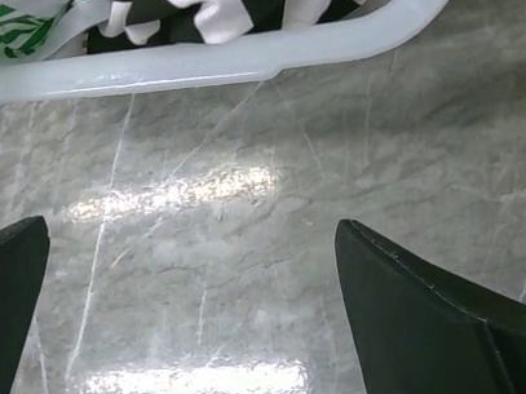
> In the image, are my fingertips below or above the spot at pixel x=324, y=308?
above
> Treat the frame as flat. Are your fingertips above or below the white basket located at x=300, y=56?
below
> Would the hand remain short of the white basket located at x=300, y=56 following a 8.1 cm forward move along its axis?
no
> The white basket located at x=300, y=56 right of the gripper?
yes
